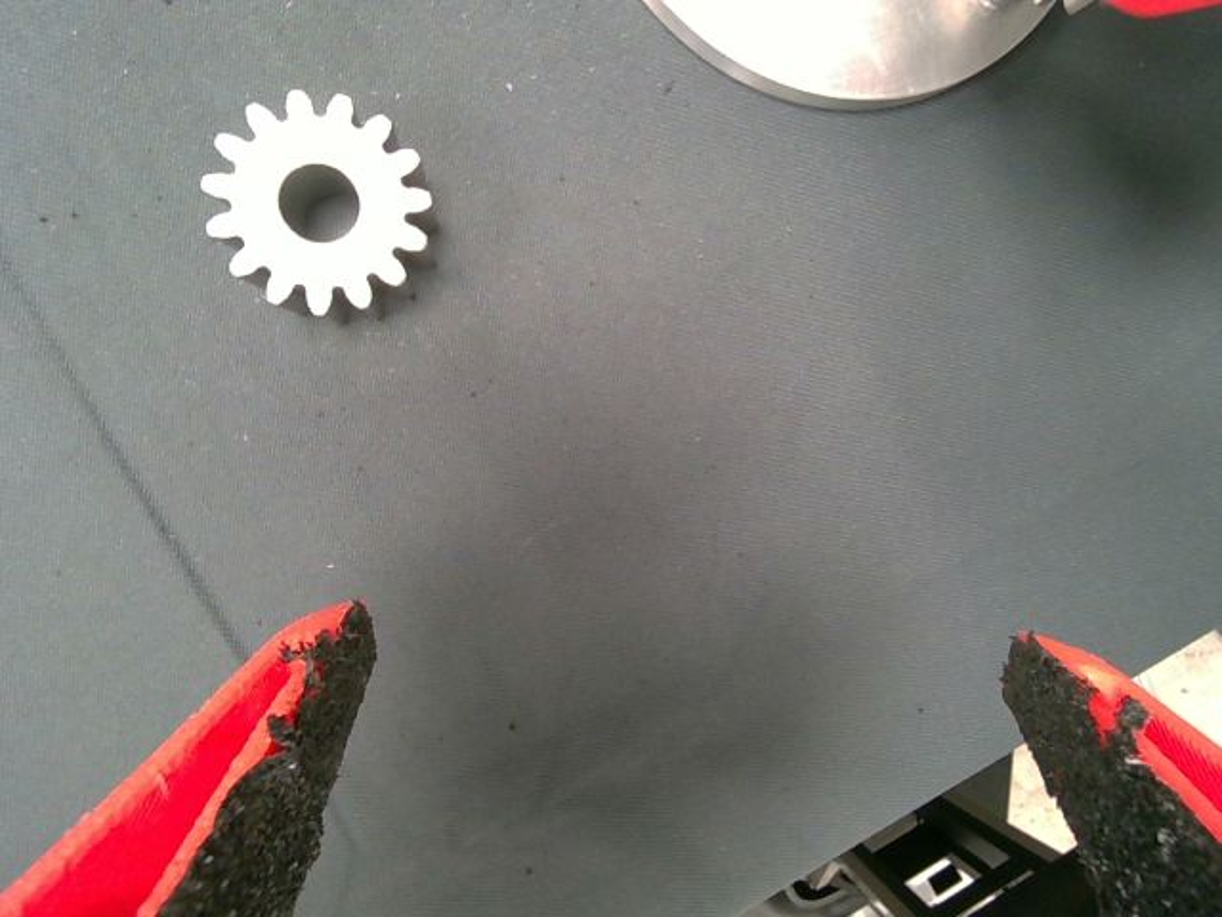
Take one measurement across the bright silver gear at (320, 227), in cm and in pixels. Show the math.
Real size ~ 3.9 cm
Endpoints: (303, 93), (330, 305)
Size in pixels = sqrt((330 - 303)**2 + (305 - 93)**2) = 214 px
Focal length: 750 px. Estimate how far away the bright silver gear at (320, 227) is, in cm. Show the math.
Distance from the camera = focal length * real size / size in pixels = 750 * 3.9 / 214 = 13.7 cm
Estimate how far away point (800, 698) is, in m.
0.20
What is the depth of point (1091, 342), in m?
0.20
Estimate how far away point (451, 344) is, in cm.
17.1
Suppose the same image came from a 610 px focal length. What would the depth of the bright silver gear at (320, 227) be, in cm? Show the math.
Distance from the camera = focal length * real size / size in pixels = 610 * 3.9 / 214 = 11.1 cm
